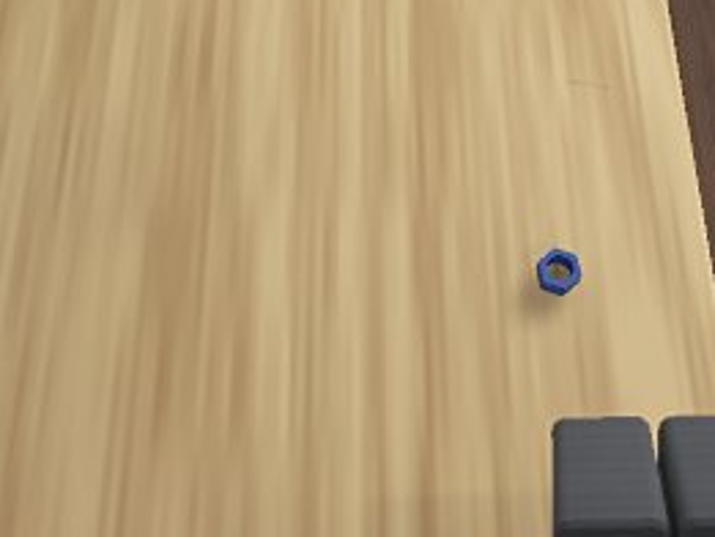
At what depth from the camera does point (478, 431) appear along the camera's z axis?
0.251m

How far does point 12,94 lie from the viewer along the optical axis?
11.34 inches

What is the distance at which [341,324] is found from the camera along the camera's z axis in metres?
0.262

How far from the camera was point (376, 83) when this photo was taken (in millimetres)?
289

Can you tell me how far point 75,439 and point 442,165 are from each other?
10.4cm

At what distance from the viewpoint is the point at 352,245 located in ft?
0.886

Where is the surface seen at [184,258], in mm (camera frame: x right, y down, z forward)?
(-39, -3, 269)

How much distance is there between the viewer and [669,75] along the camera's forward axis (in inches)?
11.39

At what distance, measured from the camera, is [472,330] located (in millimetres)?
261

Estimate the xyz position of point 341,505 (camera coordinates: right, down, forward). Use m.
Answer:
(-0.003, 0.050, 0.245)

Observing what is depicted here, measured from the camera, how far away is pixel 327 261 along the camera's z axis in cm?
26.8
